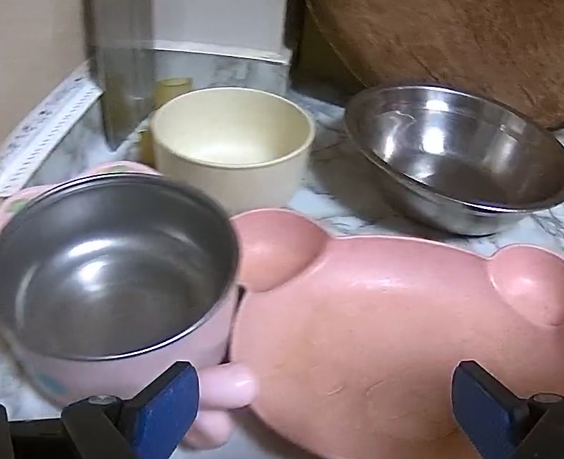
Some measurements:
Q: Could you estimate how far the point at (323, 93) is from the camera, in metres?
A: approx. 0.556 metres
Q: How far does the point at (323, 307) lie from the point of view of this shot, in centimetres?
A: approx. 31.7 centimetres
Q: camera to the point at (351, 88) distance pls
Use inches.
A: approx. 22.5 inches
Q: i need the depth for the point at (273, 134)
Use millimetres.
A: approx. 425 millimetres
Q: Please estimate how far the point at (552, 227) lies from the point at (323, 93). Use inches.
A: approx. 10.7 inches
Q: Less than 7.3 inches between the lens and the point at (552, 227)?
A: no
